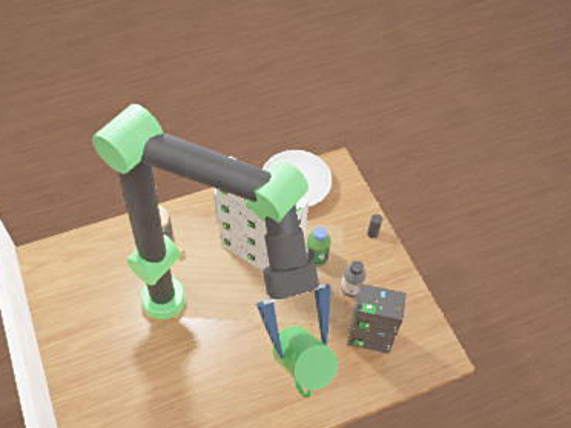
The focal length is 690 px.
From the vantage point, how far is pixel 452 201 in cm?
281.2

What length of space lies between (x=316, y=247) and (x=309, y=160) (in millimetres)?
305

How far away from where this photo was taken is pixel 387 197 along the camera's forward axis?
281.3 cm

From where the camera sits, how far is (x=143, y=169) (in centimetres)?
113.6

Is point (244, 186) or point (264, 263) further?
point (264, 263)

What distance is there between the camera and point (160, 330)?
154.4 centimetres

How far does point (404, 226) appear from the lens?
2.74 m

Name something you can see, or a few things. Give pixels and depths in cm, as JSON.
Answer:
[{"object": "bottle", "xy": [318, 246], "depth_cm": 158.2}, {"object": "mug", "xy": [306, 359], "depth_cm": 119.6}, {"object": "box", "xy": [376, 318], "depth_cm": 140.4}]

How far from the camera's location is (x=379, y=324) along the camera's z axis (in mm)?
1424

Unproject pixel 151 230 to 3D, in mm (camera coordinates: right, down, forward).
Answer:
(-252, 32, 1288)

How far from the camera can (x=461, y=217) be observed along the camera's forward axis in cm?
277.1

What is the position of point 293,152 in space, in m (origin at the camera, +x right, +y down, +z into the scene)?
(0.022, -0.160, 1.793)

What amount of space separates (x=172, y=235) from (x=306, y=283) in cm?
53.0

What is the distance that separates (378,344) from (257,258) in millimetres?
342

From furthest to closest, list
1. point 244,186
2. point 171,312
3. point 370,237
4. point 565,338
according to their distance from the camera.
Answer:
point 565,338, point 370,237, point 171,312, point 244,186

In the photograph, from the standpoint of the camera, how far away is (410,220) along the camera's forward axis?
108.41 inches

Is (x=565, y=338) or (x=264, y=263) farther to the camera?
(x=565, y=338)

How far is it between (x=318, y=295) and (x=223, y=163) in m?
0.30
